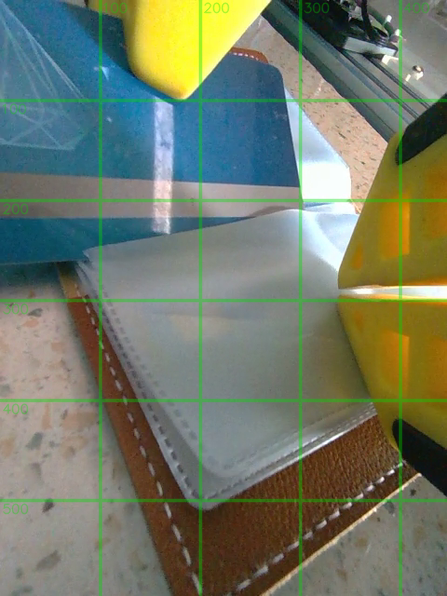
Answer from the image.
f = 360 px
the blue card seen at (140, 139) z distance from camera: 82 millimeters
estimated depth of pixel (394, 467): 72 millimeters
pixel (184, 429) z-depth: 62 millimeters
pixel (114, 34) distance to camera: 82 millimeters
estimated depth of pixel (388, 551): 64 millimeters
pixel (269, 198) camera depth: 100 millimeters
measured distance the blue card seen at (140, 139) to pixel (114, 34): 25 millimeters
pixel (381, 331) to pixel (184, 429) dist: 41 millimeters
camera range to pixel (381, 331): 69 millimeters
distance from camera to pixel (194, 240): 87 millimeters
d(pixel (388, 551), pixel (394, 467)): 15 millimeters
